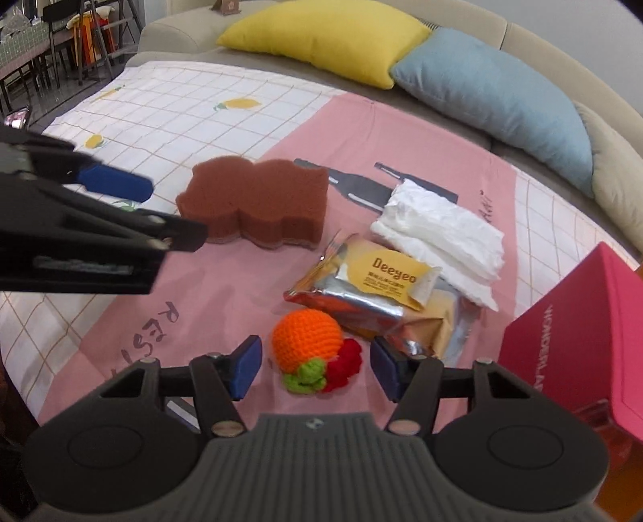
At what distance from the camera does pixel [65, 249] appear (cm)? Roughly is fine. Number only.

6

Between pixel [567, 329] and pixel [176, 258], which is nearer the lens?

pixel [567, 329]

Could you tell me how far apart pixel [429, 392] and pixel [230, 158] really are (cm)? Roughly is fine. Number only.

24

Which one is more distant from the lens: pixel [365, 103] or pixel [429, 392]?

pixel [365, 103]

